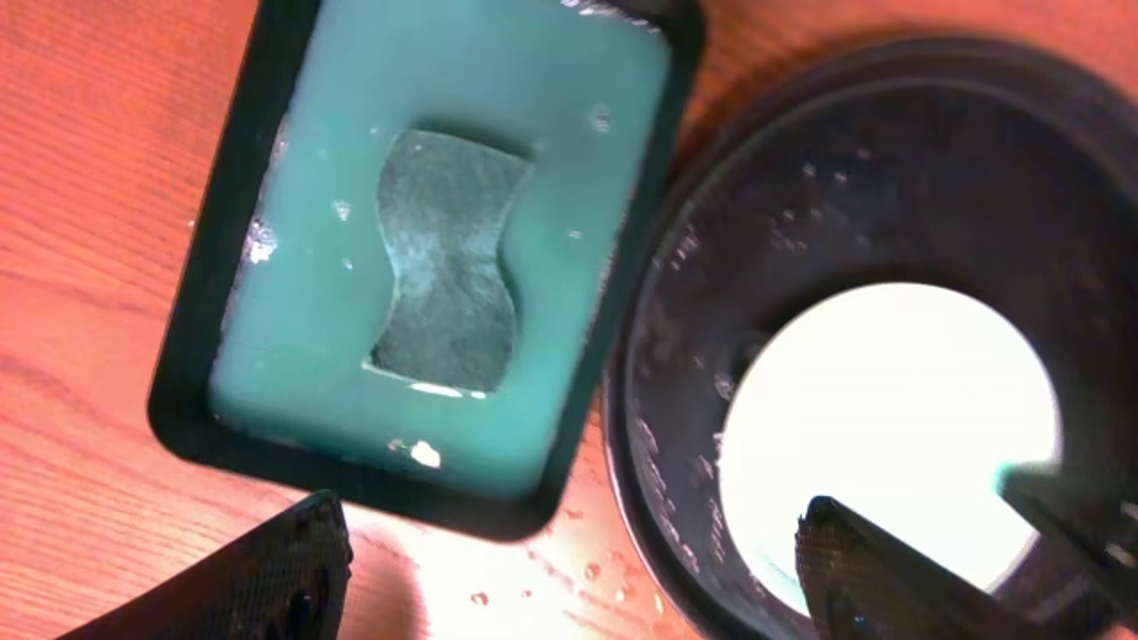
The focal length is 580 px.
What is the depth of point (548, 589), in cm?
31.5
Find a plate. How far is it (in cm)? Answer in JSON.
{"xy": [891, 427], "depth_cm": 32.2}
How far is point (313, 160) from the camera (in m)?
0.280
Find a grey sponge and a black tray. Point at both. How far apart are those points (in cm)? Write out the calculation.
Grey sponge: pixel (452, 258), depth ≈ 27.9 cm
Black tray: pixel (854, 169), depth ≈ 30.5 cm
Difference across the image ≈ 21.4 cm
Depth difference = 30.5 − 27.9 = 2.6 cm
Distance = √(difference across the image² + depth difference²) = √(21.4² + 2.6²) = 21.6 cm
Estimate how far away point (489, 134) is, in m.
0.287
